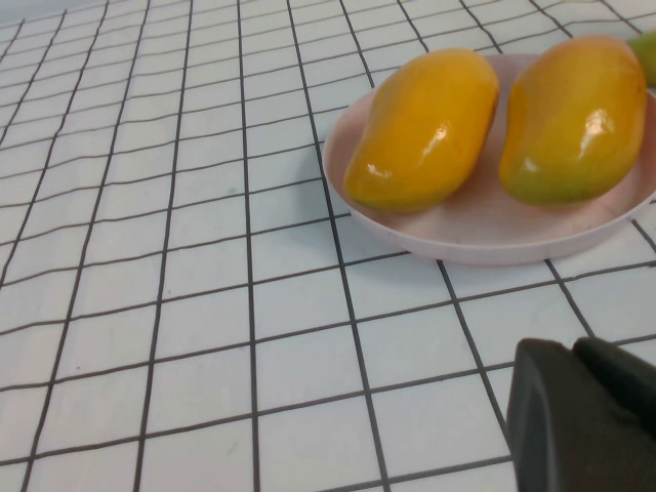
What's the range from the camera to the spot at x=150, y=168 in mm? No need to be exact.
Approximately 413 mm.

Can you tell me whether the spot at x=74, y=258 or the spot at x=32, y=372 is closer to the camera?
That would be the spot at x=32, y=372.

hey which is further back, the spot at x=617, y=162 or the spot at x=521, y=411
The spot at x=617, y=162 is more distant.

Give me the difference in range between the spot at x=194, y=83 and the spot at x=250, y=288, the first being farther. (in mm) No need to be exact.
By about 179 mm.

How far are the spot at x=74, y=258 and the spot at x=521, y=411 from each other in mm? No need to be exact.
Close to 312 mm.

